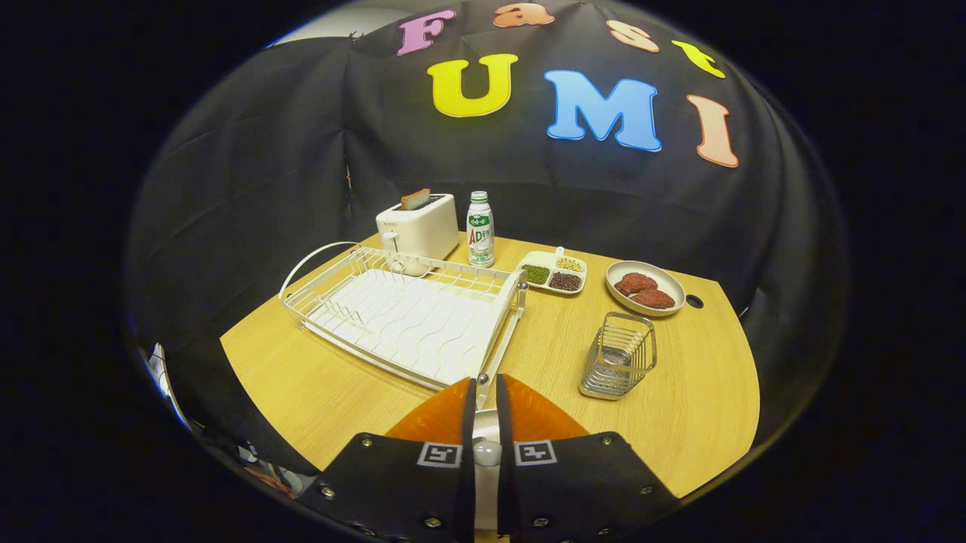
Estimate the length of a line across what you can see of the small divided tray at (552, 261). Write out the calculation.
Real span ≈ 16.3 cm
Edge pixels: (520, 260), (586, 275)
Span in the image = √((586 − 520)² + (275 − 260)²) = 68 px
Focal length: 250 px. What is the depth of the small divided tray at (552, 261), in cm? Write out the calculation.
Depth = focal length × real span / span in the image = 250 × 16.3 / 68 = 59.9 cm
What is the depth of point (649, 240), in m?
0.639
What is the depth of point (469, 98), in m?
0.555
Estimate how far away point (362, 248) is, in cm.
53.3
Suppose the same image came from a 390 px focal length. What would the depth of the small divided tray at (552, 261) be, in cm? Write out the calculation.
Depth = focal length × real span / span in the image = 390 × 16.3 / 68 = 93.5 cm
